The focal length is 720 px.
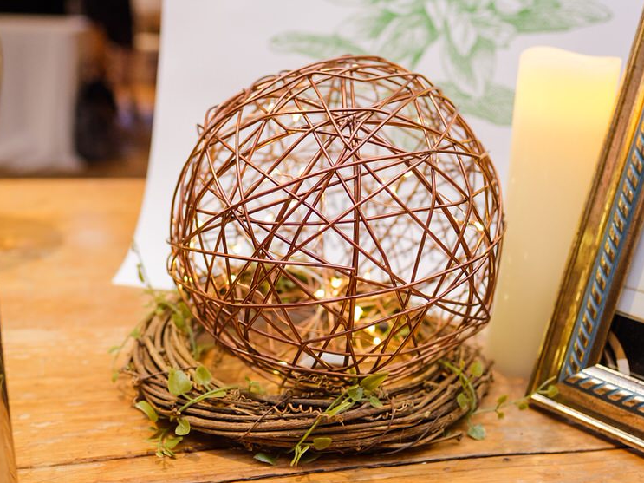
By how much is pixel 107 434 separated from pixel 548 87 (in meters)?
0.43

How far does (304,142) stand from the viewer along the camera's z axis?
763 mm

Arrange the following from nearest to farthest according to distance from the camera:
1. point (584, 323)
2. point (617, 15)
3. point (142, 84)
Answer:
point (584, 323)
point (617, 15)
point (142, 84)

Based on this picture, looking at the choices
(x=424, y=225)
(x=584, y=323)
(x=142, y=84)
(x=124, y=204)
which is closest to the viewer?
(x=424, y=225)

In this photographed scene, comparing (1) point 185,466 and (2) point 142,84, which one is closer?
(1) point 185,466

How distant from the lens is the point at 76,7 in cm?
439

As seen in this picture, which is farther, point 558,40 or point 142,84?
point 142,84

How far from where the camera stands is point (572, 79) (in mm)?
565

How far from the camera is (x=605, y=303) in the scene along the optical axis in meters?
0.54

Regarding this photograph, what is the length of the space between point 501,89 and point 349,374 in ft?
1.58

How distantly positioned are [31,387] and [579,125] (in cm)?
49

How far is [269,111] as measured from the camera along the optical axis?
0.48 m

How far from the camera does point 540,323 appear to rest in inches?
24.6

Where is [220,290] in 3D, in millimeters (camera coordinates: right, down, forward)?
(-87, 41, 616)

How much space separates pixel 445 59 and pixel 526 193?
12.4 inches

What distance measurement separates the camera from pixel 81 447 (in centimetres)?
51

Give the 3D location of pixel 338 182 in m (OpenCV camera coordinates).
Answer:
(0.01, -0.04, 0.45)

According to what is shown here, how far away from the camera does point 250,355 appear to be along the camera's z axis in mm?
500

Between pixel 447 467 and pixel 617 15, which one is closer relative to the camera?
pixel 447 467

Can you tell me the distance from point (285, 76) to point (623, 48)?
494 millimetres

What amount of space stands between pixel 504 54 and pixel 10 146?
91.4 inches

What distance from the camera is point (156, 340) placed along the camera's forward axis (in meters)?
0.58

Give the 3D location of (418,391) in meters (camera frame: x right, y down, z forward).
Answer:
(0.07, 0.11, 0.54)
